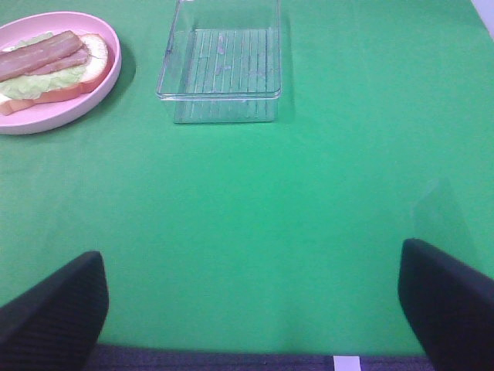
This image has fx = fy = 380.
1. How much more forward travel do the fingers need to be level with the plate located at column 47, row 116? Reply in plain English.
Only counting the approach direction, the plate located at column 47, row 116 is forward of the fingertip plane by 12.6 in.
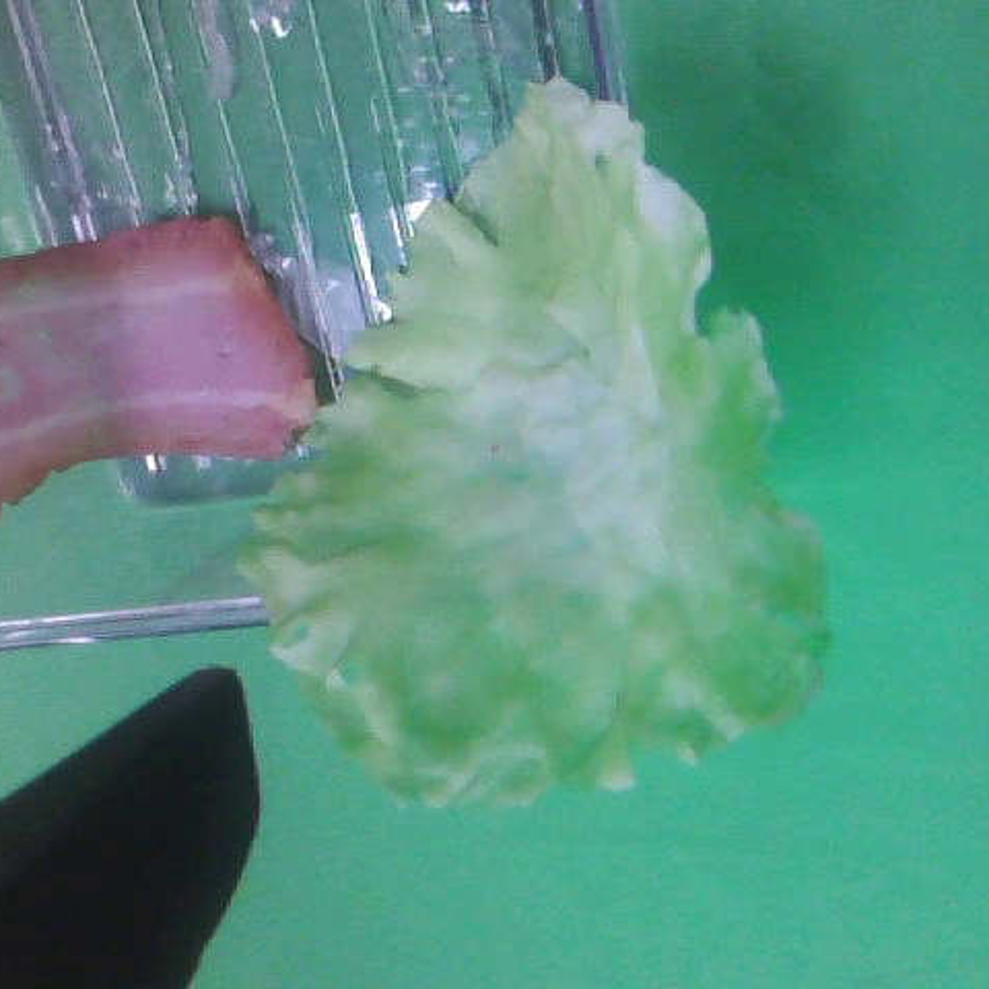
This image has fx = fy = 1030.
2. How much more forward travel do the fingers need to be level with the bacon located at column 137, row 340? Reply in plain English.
Only counting the approach direction, the bacon located at column 137, row 340 is forward of the fingertip plane by 4.1 in.
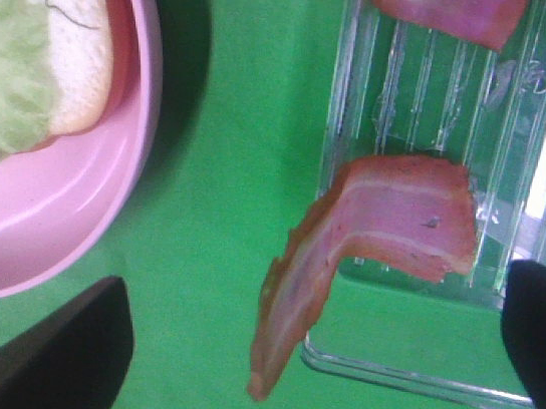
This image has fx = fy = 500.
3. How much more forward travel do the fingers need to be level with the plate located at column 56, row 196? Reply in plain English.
Only counting the approach direction, the plate located at column 56, row 196 is forward of the fingertip plane by 3.9 in.
